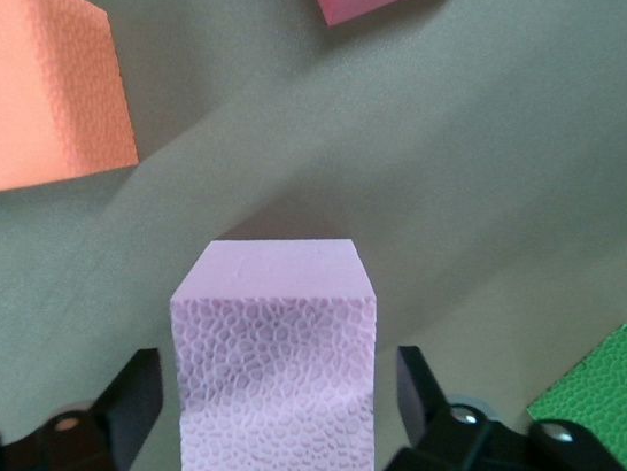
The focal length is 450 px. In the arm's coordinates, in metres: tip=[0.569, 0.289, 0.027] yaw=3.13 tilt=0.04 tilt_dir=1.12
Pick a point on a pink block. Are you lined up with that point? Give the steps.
Pink block: pixel (273, 316)
Going straight down, the gripper lands at: (278, 359)
Gap right in the image ≈ 0.002 m
Gap up in the image ≈ 0.030 m
Image right, in the arm's axes = (cos(yaw), sin(yaw)) = (cos(3.13), sin(3.13)) = (-1.000, 0.012)
Image up, in the arm's axes = (-sin(yaw), cos(yaw)) = (-0.012, -1.000)
Move = gap right × image right + gap up × image up = 0.002 × (-1.000, 0.012) + 0.030 × (-0.012, -1.000) = (-0.002, -0.030) m
New position = tip + move = (0.569, 0.289) + (-0.002, -0.030) = (0.567, 0.259) m
Distance to move = √((-0.002)² + (-0.030)²) = 0.030 m
Lined up (within 0.02 m)? 0.030 ≥ 0.02, so no
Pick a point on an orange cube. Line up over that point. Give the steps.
Orange cube: pixel (33, 114)
Going straight down, the gripper lands at: (278, 359)
Gap right in the image ≈ -0.064 m
Gap up in the image ≈ 0.088 m
Image right, in the arm's axes = (cos(yaw), sin(yaw)) = (cos(3.13), sin(3.13)) = (-1.000, 0.012)
Image up, in the arm's axes = (-sin(yaw), cos(yaw)) = (-0.012, -1.000)
Move = gap right × image right + gap up × image up = -0.064 × (-1.000, 0.012) + 0.088 × (-0.012, -1.000) = (0.063, -0.089) m
New position = tip + move = (0.569, 0.289) + (0.063, -0.089) = (0.632, 0.200) m
Distance to move = √(0.063² + (-0.089)²) = 0.109 m
Lined up before the move (within 0.02 m)? 0.109 ≥ 0.02, so no
